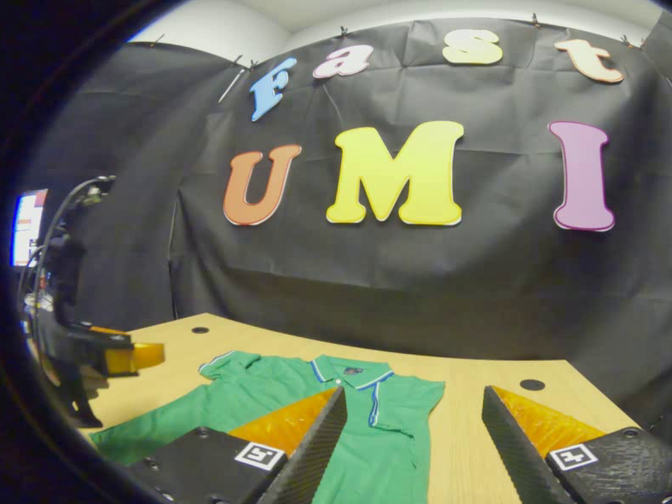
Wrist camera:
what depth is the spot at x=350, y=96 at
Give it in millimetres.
768 mm
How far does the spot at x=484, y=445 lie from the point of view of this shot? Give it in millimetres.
244 mm
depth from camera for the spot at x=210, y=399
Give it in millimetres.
382 mm
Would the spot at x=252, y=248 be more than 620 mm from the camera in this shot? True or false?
True
